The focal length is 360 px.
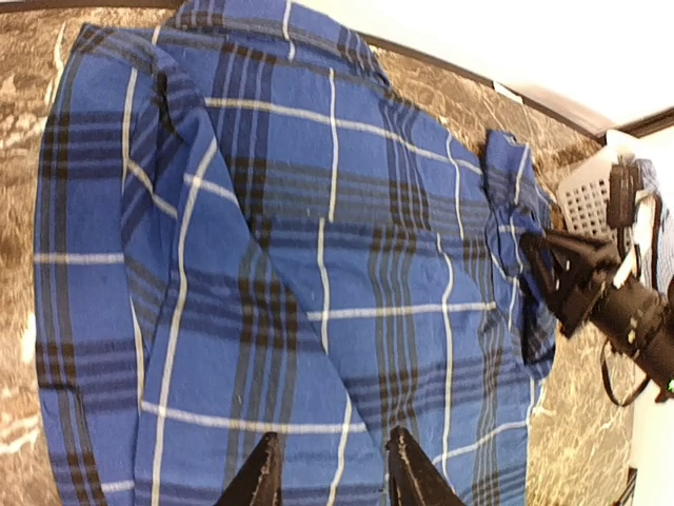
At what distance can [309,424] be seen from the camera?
0.619ft

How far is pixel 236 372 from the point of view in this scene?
18.0 cm

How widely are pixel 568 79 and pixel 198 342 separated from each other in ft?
1.831

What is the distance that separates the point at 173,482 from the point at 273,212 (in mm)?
164

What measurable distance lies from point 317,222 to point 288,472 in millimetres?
150

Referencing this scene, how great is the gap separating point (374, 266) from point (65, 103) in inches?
8.56

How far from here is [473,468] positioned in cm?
26.2

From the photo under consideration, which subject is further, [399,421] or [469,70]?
[469,70]

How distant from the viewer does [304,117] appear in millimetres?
217

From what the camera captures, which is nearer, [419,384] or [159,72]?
[159,72]

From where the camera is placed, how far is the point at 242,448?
0.171 metres

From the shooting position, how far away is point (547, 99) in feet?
1.509

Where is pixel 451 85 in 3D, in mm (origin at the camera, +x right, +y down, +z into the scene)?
(129, -176, 335)

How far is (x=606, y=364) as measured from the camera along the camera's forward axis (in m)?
0.418

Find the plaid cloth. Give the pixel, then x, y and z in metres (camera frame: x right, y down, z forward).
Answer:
[315,264], at (-0.008, 0.006, 0.225)

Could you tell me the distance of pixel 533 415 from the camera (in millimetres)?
316

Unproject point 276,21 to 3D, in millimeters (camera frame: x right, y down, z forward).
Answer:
(-33, -152, 201)

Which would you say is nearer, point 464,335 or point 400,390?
point 400,390
